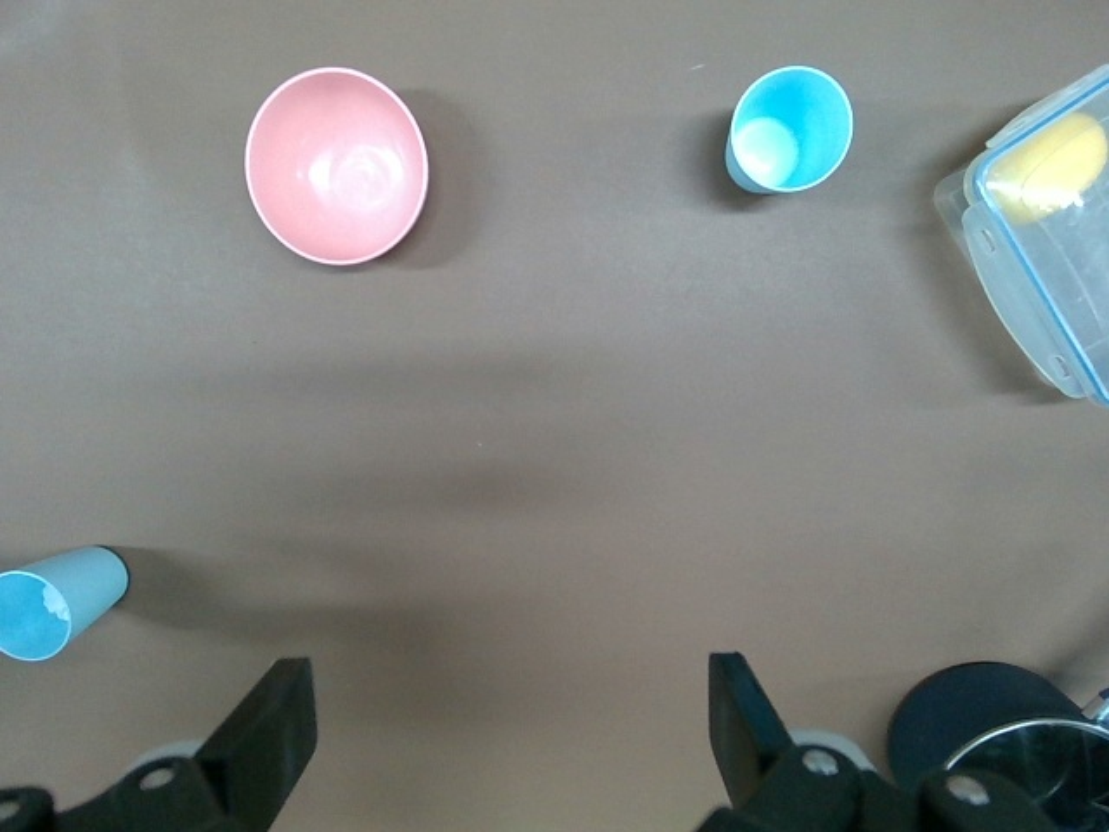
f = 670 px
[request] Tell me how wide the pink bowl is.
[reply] 13.2 cm
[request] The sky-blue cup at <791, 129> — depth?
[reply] 48.8 cm
